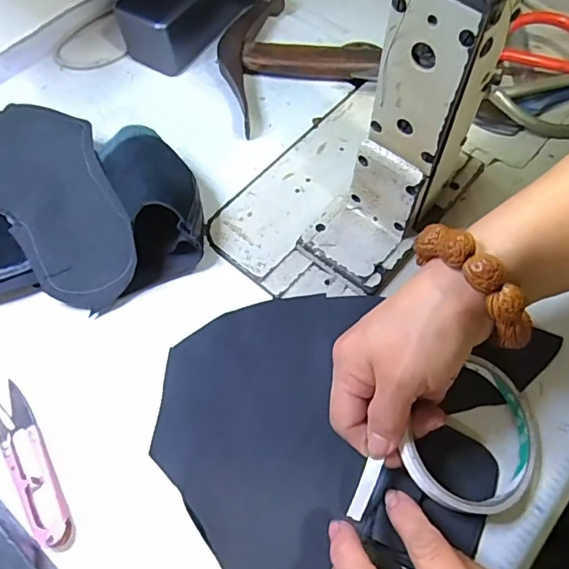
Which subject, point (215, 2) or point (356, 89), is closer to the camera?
point (356, 89)

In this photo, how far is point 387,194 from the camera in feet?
1.098

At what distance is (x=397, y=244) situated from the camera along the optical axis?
1.163ft

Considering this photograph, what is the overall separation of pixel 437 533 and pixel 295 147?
28.4 cm

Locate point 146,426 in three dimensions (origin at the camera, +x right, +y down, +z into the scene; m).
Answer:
(-0.084, 0.086, 0.316)

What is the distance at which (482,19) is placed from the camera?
21.8cm

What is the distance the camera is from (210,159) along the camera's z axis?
16.05 inches

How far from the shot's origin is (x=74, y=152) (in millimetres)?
367

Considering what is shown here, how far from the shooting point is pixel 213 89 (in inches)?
17.51

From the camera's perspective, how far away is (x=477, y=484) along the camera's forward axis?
0.960ft

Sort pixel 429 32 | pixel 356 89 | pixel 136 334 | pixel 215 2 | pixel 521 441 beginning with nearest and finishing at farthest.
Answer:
1. pixel 429 32
2. pixel 521 441
3. pixel 136 334
4. pixel 356 89
5. pixel 215 2

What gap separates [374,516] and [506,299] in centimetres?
14.2

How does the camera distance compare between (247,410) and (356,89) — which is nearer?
(247,410)

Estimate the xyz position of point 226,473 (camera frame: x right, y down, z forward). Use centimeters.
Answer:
(-3.3, 10.7, 29.3)

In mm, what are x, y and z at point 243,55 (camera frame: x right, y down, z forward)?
(-34, -191, 431)

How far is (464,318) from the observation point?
24.5cm

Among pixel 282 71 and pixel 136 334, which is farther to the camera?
pixel 282 71

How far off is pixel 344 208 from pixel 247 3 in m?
0.240

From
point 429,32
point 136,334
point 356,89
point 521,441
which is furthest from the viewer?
point 356,89

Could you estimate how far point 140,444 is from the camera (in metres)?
0.312

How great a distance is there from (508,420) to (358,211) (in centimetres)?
16.8

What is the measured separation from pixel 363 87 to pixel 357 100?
1.2cm

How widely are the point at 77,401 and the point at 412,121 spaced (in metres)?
0.259
